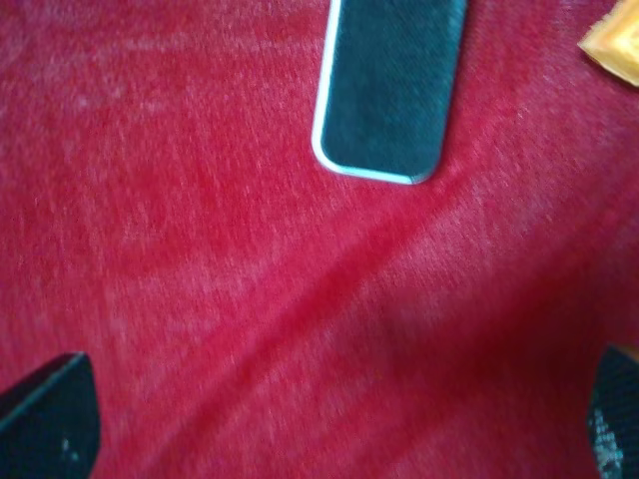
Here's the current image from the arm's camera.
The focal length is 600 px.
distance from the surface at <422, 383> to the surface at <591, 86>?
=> It's about 17.2 cm.
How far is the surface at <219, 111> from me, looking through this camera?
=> About 29.5 cm.
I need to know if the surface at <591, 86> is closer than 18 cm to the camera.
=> No
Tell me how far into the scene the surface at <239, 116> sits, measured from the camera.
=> 29.5 cm from the camera.
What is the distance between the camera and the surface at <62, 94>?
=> Estimated at 29.0 cm.
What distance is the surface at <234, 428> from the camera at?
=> About 31.5 cm.
